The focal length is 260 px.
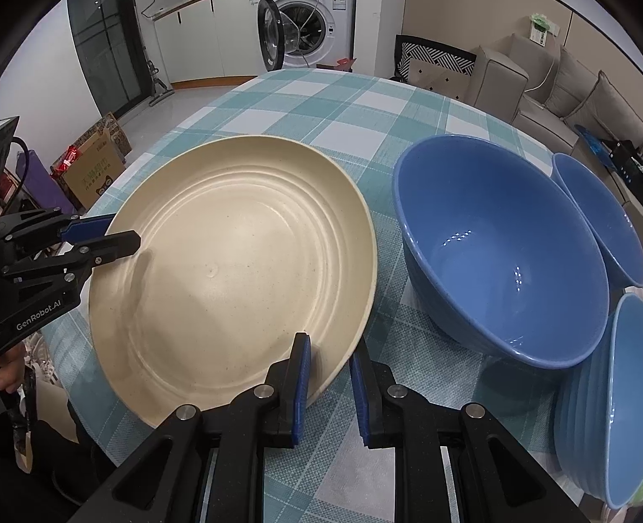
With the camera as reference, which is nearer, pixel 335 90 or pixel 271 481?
pixel 271 481

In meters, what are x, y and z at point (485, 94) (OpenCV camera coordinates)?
(0.657, -0.702, 0.722)

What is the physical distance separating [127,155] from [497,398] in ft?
6.157

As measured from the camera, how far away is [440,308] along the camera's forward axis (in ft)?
0.350

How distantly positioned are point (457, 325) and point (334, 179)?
0.112 m

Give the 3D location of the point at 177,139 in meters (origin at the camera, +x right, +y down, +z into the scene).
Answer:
(-0.224, -0.193, 0.322)

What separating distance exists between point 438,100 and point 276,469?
1.888 feet

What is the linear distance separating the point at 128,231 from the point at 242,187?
0.334 ft

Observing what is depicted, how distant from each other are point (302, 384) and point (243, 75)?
2078 millimetres

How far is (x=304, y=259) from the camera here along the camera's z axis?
0.157m

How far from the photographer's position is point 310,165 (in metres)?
0.169

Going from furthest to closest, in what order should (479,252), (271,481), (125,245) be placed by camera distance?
(479,252) → (125,245) → (271,481)

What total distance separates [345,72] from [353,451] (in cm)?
62.7

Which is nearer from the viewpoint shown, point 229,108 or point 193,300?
point 193,300

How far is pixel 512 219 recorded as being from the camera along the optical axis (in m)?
0.170

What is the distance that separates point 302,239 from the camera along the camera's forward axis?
16.3 cm

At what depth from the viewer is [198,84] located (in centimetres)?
166.3

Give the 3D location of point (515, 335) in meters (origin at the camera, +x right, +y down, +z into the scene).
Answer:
(0.135, 0.049, 0.136)

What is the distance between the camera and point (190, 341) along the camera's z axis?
14.4cm

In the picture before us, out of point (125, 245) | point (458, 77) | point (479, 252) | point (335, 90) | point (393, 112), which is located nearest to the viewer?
point (125, 245)

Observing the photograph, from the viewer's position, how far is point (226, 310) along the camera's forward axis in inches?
6.01

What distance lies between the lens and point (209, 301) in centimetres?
15.6

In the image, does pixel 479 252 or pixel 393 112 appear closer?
pixel 479 252
